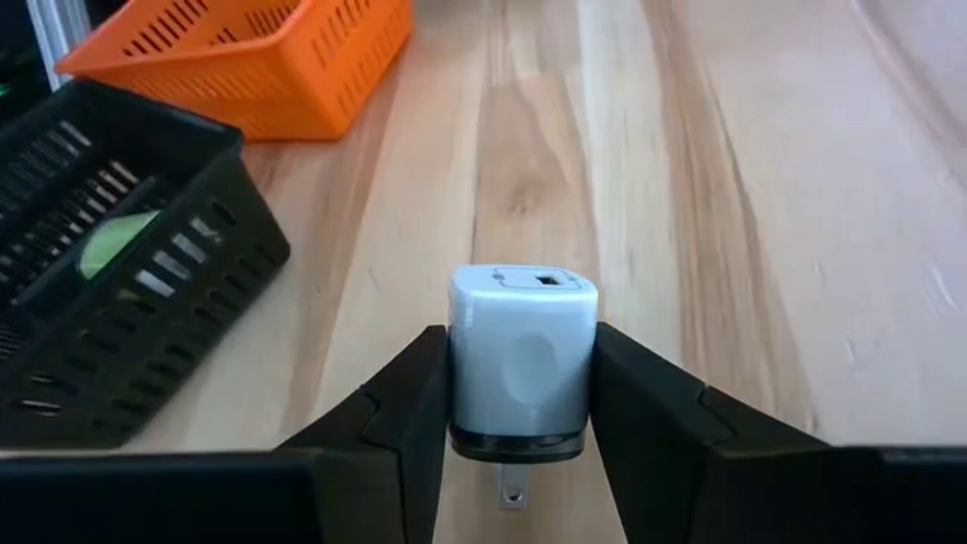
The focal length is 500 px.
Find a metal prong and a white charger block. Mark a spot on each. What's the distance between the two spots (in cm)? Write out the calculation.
Metal prong: pixel (511, 473), depth: about 10.0 cm
White charger block: pixel (522, 307), depth: about 9.1 cm
Difference across the image: about 3.4 cm
Depth difference = 10.0 - 9.1 = 0.9 cm
Distance = sqrt(difference across the image^2 + depth difference^2) = sqrt(3.4^2 + 0.9^2) = 3.5 cm
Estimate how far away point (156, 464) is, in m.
0.04
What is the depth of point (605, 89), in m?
0.19
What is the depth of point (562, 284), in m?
0.10
